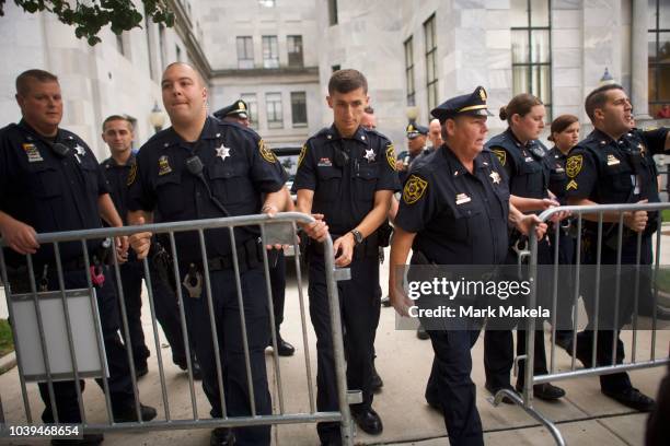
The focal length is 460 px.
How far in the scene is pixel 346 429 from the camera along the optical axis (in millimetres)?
2506

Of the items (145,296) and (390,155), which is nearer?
(390,155)

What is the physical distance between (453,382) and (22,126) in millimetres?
2940

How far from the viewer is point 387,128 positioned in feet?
71.3

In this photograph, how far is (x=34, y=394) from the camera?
3.75 m

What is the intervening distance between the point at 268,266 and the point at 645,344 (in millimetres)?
3502

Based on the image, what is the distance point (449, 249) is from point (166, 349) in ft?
10.5

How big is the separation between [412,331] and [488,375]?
1.35 meters

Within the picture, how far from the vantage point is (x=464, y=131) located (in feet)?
8.27

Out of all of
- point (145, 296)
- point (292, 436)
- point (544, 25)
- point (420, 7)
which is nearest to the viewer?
point (292, 436)

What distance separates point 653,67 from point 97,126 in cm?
1785

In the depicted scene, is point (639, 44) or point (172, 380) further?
point (639, 44)

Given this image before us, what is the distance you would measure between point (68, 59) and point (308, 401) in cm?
941

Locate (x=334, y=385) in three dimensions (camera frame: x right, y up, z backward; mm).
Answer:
(-3, -946, -2691)

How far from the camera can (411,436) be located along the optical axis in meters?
2.86

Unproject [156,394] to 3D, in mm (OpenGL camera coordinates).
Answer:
(-1397, -1337, -3611)

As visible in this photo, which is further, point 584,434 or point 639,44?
point 639,44

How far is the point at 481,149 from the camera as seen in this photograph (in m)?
2.60

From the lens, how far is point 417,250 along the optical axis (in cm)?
269

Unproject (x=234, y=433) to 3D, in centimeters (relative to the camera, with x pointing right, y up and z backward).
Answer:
(-60, -127, -279)

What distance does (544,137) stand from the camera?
1337 centimetres

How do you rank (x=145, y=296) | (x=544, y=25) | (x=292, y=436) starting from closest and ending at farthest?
(x=292, y=436) → (x=145, y=296) → (x=544, y=25)

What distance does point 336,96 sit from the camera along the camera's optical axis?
2.84 meters
